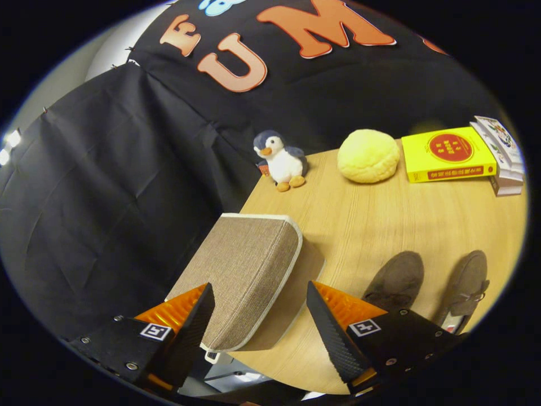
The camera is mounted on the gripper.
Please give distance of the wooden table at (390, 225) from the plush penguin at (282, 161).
391 mm
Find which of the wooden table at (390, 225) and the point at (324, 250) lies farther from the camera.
the point at (324, 250)
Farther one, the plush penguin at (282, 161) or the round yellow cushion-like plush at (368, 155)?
the plush penguin
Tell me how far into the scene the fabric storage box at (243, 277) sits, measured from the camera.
233 mm
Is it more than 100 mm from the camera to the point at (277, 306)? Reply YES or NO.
YES
